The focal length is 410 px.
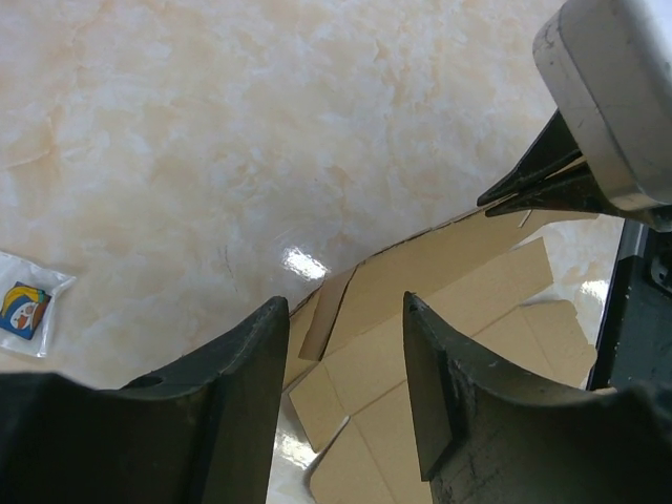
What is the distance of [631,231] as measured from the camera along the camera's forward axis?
421 millimetres

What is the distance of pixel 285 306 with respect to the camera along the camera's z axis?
0.455 ft

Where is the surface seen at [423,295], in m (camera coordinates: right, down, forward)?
(0.064, 0.034, 0.322)

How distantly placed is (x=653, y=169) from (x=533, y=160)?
10.8 centimetres

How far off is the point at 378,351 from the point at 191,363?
228 mm

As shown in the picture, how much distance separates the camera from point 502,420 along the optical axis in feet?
0.17

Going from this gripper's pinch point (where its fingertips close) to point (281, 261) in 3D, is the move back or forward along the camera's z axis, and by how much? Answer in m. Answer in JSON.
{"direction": "forward", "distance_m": 0.150}

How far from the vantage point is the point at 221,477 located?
0.238 feet

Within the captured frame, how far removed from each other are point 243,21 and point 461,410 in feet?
1.20

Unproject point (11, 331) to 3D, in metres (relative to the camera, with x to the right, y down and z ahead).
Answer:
(-0.187, 0.044, 0.229)

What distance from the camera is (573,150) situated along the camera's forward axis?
0.15m

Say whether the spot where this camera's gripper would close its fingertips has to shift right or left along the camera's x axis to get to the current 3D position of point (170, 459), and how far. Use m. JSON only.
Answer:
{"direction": "left", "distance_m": 0.025}

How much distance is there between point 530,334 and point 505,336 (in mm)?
26

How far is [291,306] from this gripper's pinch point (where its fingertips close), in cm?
14.9

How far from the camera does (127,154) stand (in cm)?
28.5

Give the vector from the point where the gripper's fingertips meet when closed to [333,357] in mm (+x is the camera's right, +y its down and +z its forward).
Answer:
(-7, 55, 140)

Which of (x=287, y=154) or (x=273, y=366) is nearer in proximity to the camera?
(x=273, y=366)

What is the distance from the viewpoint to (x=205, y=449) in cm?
6.4

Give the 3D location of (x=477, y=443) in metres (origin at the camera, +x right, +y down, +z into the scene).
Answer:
(0.021, 0.030, 0.064)

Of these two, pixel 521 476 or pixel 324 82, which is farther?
pixel 324 82

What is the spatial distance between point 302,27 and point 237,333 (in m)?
0.34

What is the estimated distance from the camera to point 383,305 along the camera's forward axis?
1.002 feet

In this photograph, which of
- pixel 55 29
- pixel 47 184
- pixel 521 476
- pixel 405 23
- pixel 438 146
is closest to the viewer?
pixel 521 476

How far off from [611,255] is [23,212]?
492 mm

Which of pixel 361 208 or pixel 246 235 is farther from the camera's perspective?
pixel 361 208

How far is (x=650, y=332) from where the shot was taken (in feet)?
1.26

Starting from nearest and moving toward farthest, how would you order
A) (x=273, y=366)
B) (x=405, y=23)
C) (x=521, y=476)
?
(x=521, y=476), (x=273, y=366), (x=405, y=23)
